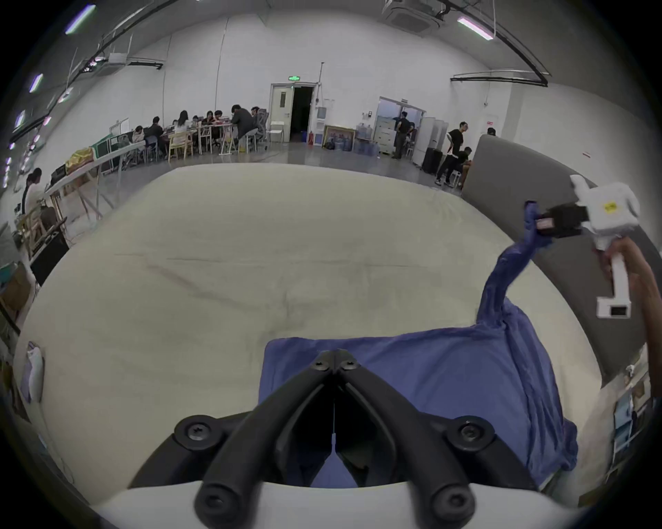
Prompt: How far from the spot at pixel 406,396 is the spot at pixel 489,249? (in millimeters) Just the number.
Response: 682

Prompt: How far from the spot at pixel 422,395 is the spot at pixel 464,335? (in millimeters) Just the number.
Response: 148

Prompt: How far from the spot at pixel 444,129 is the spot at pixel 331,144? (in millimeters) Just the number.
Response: 3709

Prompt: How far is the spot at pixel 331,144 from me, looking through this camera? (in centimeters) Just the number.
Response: 536.3

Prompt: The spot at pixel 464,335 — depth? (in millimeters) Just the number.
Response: 287

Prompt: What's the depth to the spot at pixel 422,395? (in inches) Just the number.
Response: 8.2

